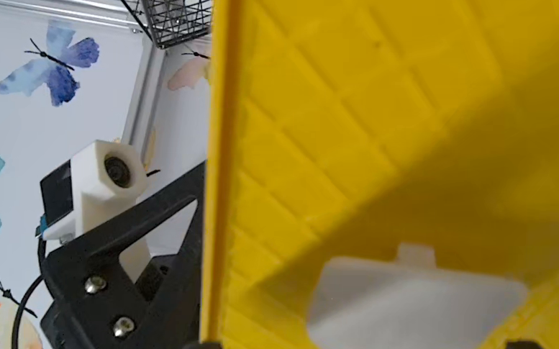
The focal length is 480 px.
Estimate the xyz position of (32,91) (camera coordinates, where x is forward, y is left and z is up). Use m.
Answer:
(0.735, 0.344, 0.116)

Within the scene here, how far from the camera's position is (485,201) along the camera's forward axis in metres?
0.071

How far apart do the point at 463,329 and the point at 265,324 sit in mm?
41

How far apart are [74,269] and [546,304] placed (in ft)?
0.523

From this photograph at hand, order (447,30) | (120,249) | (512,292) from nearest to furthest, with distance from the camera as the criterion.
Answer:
(447,30) → (512,292) → (120,249)

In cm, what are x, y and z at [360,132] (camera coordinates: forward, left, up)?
(6.3, -1.1, 0.5)

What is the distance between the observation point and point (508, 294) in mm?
80

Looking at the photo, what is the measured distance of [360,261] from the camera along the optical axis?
0.082 m

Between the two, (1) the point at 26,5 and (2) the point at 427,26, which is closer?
(2) the point at 427,26

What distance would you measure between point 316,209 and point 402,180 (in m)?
0.015

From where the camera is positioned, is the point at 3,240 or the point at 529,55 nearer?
the point at 529,55

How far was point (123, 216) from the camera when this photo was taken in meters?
0.203

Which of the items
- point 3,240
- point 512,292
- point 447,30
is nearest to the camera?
point 447,30

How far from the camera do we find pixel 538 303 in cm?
9.3

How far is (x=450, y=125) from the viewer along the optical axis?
6.0cm

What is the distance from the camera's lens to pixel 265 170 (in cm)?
7.2

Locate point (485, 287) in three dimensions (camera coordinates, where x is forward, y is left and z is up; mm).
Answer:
(78, -34, -17)

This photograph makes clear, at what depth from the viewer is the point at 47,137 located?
73.0cm

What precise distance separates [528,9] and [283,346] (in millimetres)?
91

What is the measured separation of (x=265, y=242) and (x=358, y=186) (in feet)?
0.071

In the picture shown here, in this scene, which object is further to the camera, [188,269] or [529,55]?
[188,269]

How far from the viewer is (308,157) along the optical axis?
0.224ft
